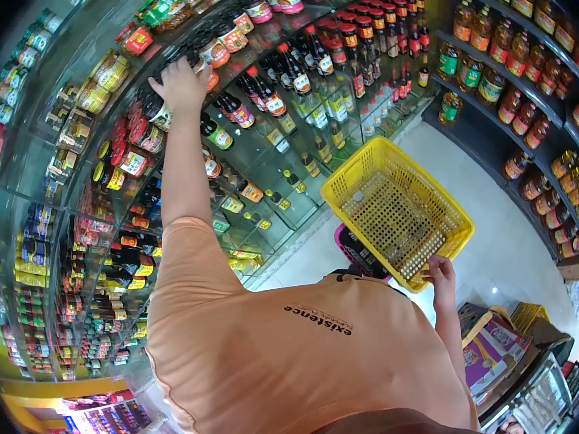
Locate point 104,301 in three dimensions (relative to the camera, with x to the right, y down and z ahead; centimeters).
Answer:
(-105.9, 47.5, 86.9)

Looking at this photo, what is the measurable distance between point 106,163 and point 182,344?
2.086 feet

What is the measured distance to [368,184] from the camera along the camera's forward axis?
1121 millimetres

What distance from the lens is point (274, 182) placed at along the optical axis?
1471 millimetres

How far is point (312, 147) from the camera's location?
4.032 ft

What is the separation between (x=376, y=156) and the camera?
0.963 metres

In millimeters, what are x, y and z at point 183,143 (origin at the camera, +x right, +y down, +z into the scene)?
(-197, -138, 365)

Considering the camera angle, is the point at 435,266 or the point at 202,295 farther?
the point at 435,266

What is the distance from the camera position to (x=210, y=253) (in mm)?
329

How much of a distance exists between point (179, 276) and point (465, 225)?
92.6cm

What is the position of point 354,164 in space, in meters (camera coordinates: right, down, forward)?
(0.277, -0.224, 0.900)

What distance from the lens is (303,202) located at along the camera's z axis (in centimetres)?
144.7

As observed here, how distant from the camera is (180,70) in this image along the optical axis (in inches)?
14.53

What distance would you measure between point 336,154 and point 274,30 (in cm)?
98.6

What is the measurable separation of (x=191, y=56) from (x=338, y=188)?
0.763 metres

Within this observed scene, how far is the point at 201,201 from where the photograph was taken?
0.387 metres

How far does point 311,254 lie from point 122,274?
140.5 cm

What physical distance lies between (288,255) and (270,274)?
0.699ft

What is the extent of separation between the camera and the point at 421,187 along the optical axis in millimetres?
824
